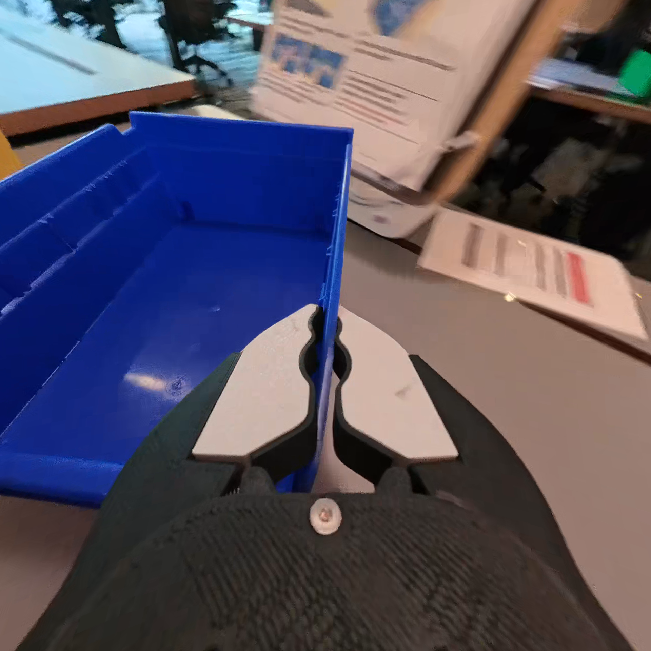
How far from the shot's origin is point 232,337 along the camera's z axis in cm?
23.3

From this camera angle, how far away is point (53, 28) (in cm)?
89.6

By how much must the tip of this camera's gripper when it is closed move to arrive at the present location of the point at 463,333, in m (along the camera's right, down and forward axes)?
(0.160, 0.017, 0.173)

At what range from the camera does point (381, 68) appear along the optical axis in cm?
29.7

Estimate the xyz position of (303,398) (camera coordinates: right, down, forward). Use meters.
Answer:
(-0.006, 0.021, 0.078)

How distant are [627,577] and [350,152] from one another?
0.376m

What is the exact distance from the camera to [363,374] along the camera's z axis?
0.087 metres

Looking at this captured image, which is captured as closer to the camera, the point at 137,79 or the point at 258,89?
the point at 258,89

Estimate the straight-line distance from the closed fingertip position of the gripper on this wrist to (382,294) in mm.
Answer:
217

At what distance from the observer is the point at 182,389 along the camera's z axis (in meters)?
0.204

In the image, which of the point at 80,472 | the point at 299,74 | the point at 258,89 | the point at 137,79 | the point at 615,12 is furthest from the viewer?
the point at 615,12

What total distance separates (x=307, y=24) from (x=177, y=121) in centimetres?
22.5

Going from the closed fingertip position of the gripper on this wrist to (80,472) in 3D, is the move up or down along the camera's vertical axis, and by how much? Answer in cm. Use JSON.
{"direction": "down", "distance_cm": 7.0}

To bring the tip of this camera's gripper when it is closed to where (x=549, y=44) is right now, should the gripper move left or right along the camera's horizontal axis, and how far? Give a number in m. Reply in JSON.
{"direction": "right", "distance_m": 0.190}

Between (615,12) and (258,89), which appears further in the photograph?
(615,12)

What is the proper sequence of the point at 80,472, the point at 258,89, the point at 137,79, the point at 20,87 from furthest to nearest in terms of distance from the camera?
1. the point at 137,79
2. the point at 20,87
3. the point at 258,89
4. the point at 80,472

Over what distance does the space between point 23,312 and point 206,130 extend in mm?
213

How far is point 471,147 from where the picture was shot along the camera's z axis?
27.4cm

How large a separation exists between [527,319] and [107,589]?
41.3 cm

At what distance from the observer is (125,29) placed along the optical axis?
12.017 ft

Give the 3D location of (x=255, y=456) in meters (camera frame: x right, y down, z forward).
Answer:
(-0.016, 0.031, 0.064)

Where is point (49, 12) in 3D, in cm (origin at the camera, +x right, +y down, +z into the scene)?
(-327.4, -370.9, 323.8)

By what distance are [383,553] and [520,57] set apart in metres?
0.375

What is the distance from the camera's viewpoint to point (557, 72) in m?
1.212

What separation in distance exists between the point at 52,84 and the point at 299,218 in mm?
722

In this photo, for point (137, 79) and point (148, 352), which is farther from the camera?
point (137, 79)

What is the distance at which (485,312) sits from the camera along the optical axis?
34.0 cm
